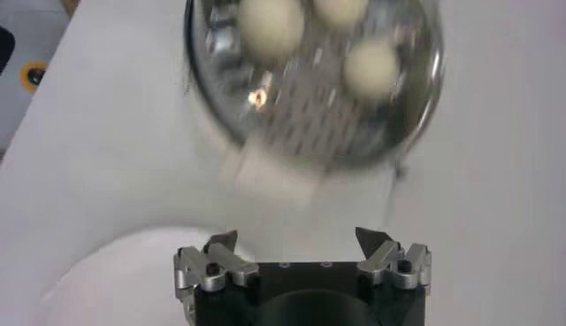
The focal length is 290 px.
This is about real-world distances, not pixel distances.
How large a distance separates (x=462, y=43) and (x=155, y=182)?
636 mm

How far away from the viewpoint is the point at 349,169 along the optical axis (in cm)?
31.5

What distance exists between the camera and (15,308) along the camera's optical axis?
0.346 metres

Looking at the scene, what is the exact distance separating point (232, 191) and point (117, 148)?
0.566 ft

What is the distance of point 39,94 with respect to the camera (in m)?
0.368

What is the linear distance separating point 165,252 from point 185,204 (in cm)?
7.1

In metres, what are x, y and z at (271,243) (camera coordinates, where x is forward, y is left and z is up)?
(0.483, 0.022, -0.123)

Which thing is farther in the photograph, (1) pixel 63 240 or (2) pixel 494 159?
(2) pixel 494 159

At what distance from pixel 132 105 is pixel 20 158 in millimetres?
144

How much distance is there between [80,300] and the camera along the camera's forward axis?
14.29 inches

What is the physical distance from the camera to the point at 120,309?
385 millimetres

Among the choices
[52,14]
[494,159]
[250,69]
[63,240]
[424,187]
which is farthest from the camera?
[52,14]

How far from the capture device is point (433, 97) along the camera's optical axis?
340 millimetres

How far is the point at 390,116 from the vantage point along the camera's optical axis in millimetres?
374

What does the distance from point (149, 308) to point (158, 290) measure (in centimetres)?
2.7

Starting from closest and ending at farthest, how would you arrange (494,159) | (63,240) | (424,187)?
(63,240), (494,159), (424,187)

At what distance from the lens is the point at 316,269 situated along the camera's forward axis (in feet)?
0.527

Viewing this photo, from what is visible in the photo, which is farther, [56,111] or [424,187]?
[424,187]

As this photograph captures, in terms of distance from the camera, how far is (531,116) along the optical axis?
429 millimetres

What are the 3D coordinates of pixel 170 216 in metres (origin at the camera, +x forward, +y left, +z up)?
(0.421, 0.166, -0.070)

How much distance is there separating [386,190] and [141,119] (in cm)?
46.1

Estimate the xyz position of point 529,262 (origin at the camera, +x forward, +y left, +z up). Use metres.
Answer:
(0.357, -0.302, -0.116)

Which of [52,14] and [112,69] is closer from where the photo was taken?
[112,69]
